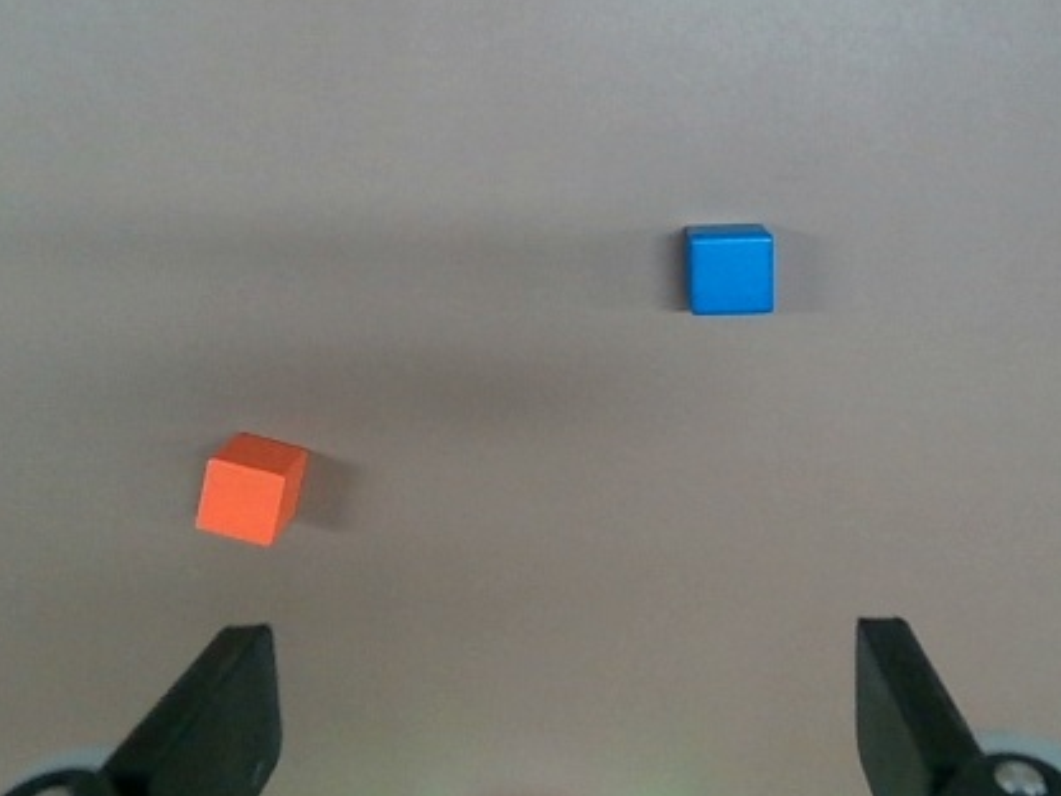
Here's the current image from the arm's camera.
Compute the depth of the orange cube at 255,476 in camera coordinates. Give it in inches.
24.3
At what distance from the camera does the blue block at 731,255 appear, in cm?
59.1
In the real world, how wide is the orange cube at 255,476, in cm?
5.6
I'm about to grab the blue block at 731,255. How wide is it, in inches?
2.0
